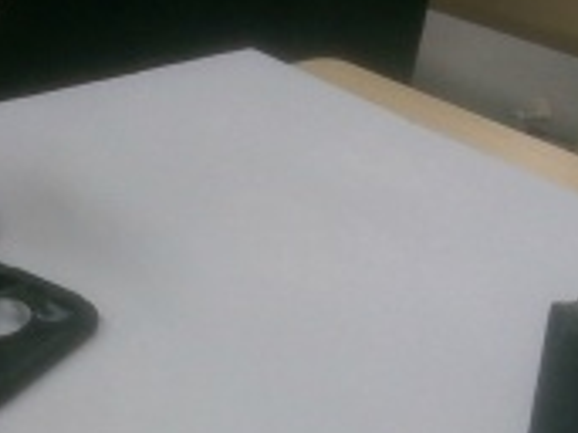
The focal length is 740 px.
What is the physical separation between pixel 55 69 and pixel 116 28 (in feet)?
0.417

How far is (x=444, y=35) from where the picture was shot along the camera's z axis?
8.424 feet

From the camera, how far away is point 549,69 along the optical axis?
235.6cm

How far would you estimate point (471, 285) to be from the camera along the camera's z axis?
14.95 inches

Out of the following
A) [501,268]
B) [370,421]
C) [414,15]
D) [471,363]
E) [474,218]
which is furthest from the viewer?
[414,15]

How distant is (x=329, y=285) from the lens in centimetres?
37.0

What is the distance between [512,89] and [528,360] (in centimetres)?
224.9

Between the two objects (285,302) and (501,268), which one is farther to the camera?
(501,268)

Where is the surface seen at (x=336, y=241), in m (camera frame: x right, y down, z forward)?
(0.024, 0.015, 0.408)

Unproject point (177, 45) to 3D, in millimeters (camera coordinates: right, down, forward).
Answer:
(-198, -296, 1307)

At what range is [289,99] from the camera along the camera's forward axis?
582 millimetres

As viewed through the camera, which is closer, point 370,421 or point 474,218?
point 370,421

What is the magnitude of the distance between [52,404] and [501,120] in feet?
7.170

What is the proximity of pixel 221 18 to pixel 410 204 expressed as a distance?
990 mm

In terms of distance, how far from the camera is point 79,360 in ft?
1.000

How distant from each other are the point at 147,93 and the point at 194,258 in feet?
0.783

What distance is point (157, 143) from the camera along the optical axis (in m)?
0.500

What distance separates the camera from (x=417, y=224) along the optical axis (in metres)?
0.431

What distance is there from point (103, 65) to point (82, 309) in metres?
0.960

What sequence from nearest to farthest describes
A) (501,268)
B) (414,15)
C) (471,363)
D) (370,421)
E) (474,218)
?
(370,421) < (471,363) < (501,268) < (474,218) < (414,15)

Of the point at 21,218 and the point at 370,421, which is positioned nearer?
the point at 370,421

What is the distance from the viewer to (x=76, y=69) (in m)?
1.174

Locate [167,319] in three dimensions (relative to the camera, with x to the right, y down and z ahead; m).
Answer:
(-0.057, 0.048, 0.335)
